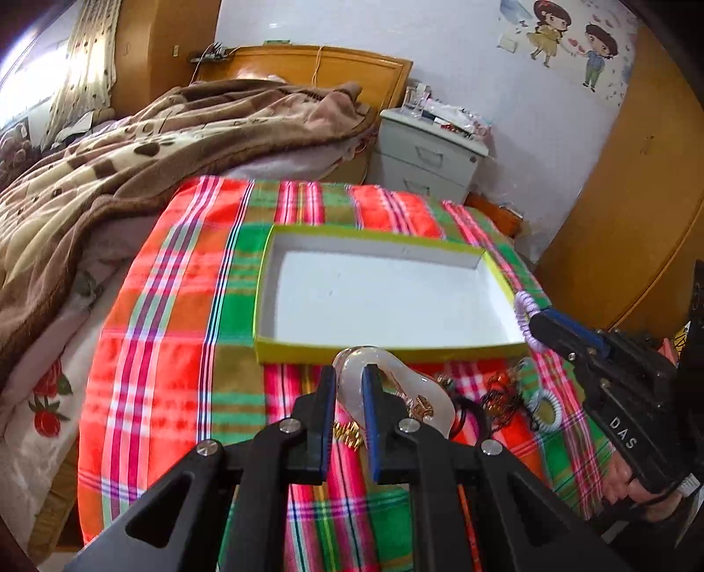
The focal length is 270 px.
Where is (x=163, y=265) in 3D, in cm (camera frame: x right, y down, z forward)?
(-20.5, -4.2, 24.7)

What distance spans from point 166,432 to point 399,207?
16.43 inches

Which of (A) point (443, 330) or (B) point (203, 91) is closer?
(A) point (443, 330)

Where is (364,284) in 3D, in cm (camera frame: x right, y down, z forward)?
(1.7, -1.9, 28.4)

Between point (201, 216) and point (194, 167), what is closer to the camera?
point (201, 216)

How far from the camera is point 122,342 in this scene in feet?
0.585

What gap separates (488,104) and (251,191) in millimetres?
1272

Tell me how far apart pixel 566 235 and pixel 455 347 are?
1.361 m

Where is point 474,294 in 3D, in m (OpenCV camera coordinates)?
(0.160, -0.011, 0.316)

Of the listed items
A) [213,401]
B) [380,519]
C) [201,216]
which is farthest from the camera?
[201,216]

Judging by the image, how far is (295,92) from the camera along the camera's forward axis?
2.849ft

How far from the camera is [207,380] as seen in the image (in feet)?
0.605

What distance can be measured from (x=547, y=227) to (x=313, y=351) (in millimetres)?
1529

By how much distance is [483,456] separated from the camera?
0.194ft

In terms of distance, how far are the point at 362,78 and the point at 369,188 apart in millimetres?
1051

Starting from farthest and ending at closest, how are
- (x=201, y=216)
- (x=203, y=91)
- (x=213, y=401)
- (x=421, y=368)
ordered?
(x=203, y=91) → (x=201, y=216) → (x=421, y=368) → (x=213, y=401)

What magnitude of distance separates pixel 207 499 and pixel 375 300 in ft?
0.787

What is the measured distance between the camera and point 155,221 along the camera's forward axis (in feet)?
1.192

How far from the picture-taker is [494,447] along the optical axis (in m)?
0.061

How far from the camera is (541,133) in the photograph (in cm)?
87.6

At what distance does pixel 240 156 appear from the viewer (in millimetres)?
476

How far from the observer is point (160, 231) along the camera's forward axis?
0.278 meters
